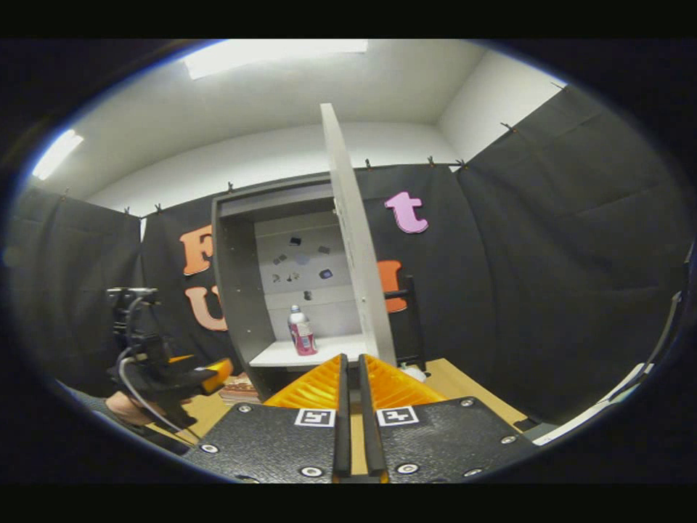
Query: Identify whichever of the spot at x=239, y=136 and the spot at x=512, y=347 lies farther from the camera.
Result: the spot at x=239, y=136
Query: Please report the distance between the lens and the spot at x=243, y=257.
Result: 817 millimetres
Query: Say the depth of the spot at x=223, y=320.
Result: 1027 millimetres
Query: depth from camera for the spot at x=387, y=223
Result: 1072 millimetres
